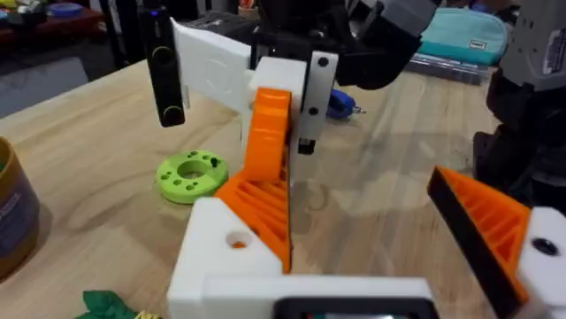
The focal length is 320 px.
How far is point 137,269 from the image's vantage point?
0.317m

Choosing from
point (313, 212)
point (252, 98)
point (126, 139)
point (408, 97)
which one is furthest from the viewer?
point (408, 97)

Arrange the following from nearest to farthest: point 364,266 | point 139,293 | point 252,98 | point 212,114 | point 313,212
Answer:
1. point 252,98
2. point 139,293
3. point 364,266
4. point 313,212
5. point 212,114

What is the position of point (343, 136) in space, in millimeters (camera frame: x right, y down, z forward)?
(103, -42, 526)

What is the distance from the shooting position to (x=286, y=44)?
0.232 m

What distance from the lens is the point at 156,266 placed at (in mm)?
321

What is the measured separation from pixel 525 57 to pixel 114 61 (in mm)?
2843

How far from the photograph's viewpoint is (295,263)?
0.332 m

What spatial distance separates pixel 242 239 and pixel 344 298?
0.052 m

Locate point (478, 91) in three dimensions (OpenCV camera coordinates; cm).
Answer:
(42.7, -15.2, 69.2)

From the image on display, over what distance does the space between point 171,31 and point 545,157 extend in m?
0.432

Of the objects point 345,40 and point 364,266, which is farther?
point 364,266

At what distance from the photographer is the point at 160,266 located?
32.1cm

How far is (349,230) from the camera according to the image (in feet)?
1.213

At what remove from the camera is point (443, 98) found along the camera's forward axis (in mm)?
656

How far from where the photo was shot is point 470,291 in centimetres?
31.7

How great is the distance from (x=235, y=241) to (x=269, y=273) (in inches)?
1.19

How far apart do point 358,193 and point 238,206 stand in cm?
29.3

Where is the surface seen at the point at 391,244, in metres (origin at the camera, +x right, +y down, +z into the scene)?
(0.123, 0.090, 0.357)

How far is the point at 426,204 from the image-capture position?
0.410 metres

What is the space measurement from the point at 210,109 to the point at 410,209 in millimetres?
369

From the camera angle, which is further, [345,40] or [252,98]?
[345,40]
